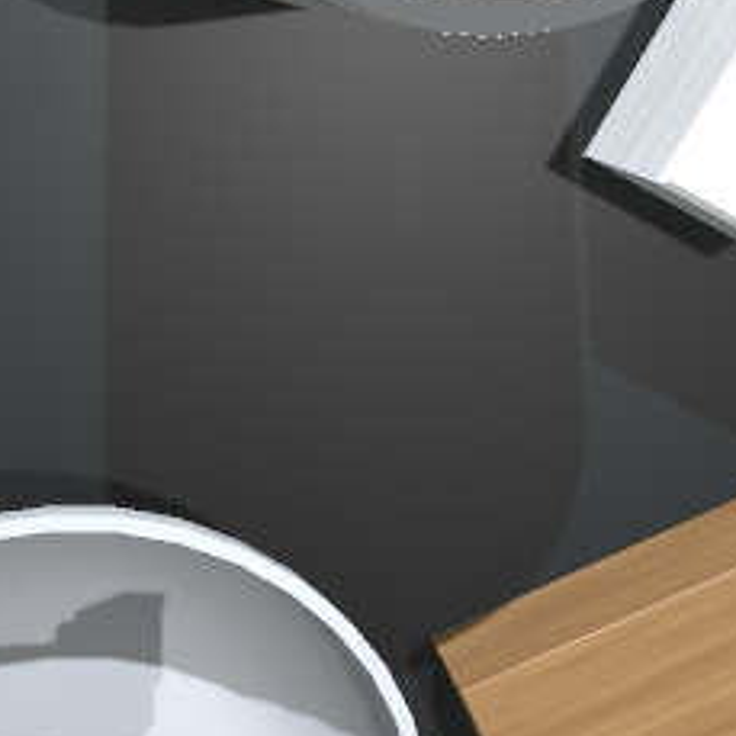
the spot at pixel x=239, y=692 camera depth:
278 mm
the spot at pixel x=27, y=146 z distance from camera:
242 mm
the spot at pixel x=441, y=432 distance from the spot at pixel x=708, y=8:
89 mm
